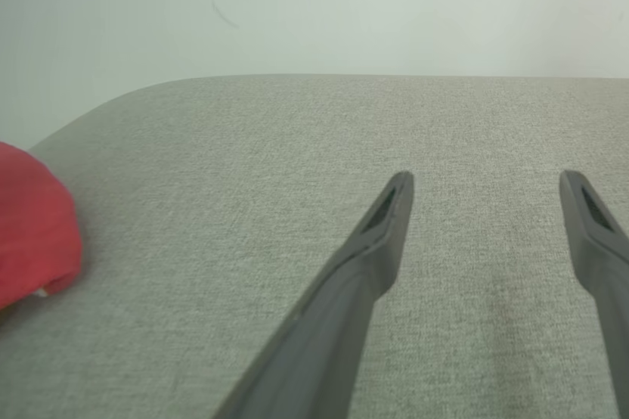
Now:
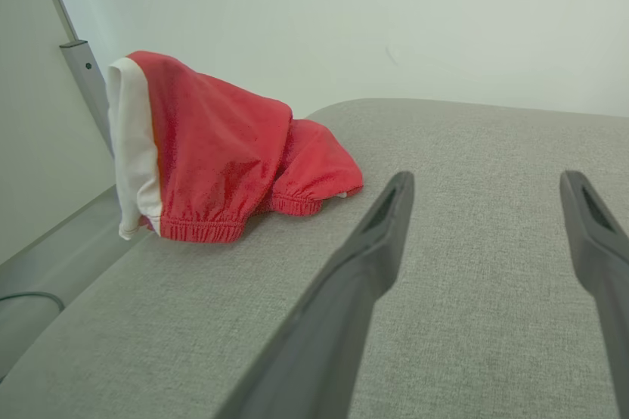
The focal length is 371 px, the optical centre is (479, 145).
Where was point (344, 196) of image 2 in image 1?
[46, 292]
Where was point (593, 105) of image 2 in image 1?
[510, 64]
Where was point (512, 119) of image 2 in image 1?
[396, 95]
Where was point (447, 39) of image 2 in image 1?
out of view
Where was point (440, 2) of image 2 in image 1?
out of view
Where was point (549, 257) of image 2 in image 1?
[447, 385]
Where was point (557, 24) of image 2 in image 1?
out of view
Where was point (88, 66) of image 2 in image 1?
out of view
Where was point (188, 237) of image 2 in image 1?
out of view
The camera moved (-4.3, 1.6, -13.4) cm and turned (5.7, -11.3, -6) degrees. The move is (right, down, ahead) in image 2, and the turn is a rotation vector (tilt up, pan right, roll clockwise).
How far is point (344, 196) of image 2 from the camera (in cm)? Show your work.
In image 1: (46, 292)
Lens distortion: too large to triangulate
Depth ≈ 29.7 cm
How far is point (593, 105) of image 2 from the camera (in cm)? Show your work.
In image 1: (510, 64)
Lens distortion: small
Without the rotation = (510, 64) rotated by (-5.7, 11.3, 6) degrees = (591, 107)
Parallax in x = 591 − 593 = -2 px, too small to triangulate
Depth ≈ 63.6 cm
